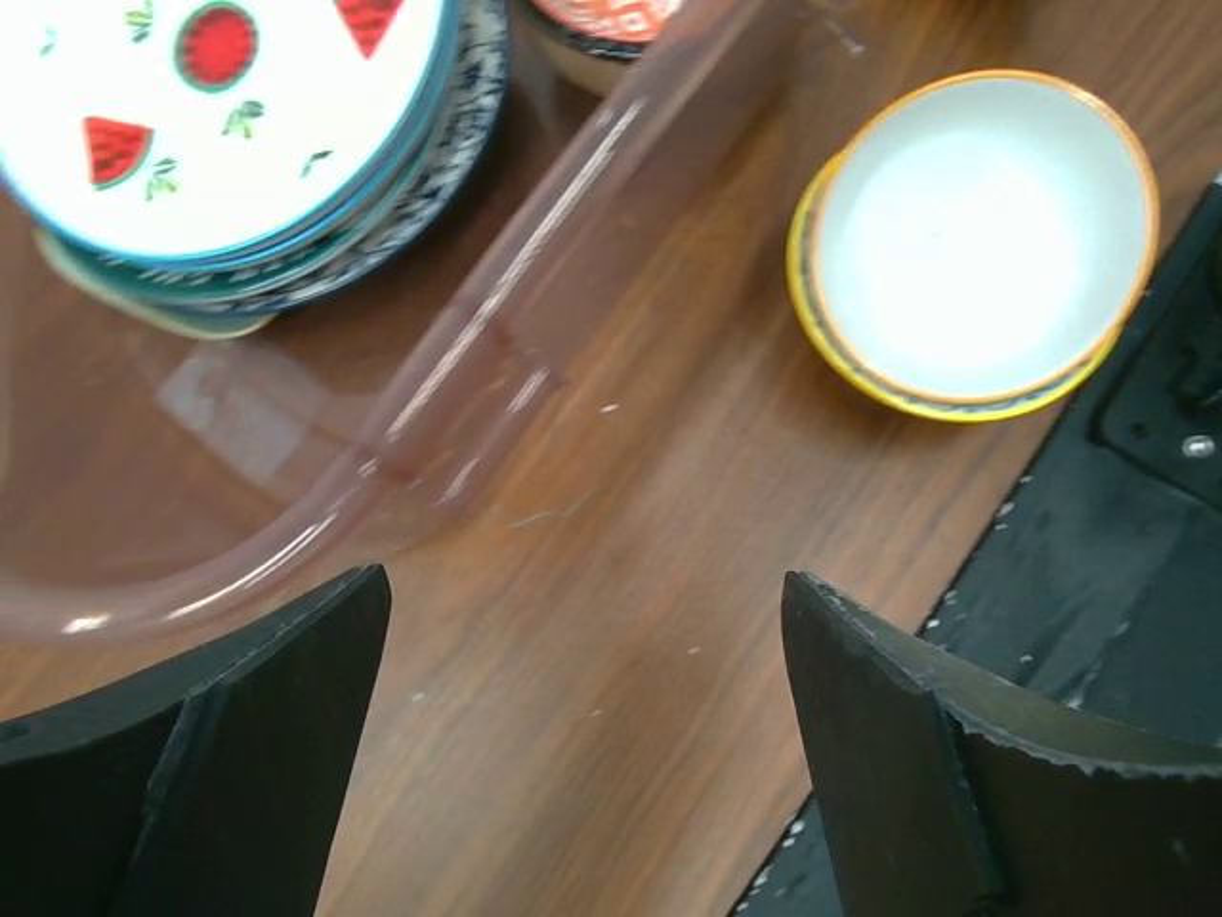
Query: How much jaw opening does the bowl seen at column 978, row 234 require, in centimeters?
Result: 11.2
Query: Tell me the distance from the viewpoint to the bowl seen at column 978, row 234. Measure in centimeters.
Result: 27.7
